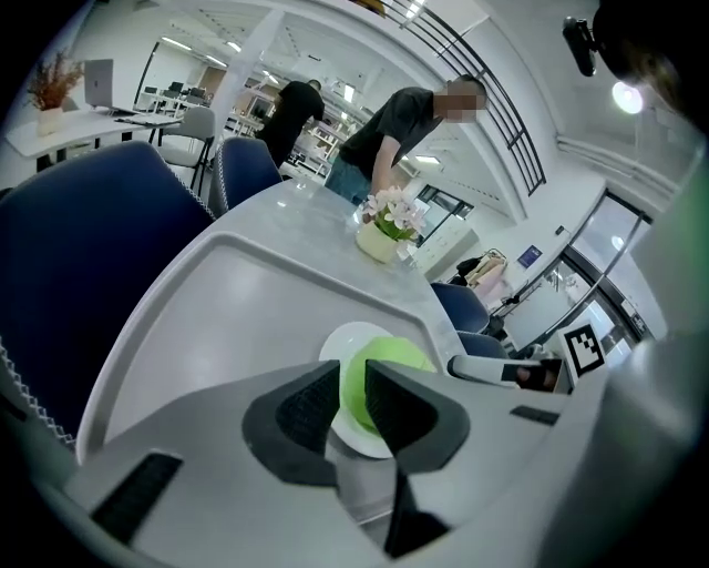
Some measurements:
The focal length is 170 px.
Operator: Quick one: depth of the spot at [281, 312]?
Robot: 17.9 cm
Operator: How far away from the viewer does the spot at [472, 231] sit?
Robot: 333.4 cm
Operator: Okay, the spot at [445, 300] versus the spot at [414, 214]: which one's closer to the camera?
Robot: The spot at [414, 214]
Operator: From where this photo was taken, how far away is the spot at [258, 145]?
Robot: 44.0 cm
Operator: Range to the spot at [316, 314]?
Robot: 20.6 cm
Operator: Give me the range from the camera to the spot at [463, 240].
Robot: 347.9 cm
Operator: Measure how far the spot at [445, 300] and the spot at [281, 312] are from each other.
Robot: 91.5 cm
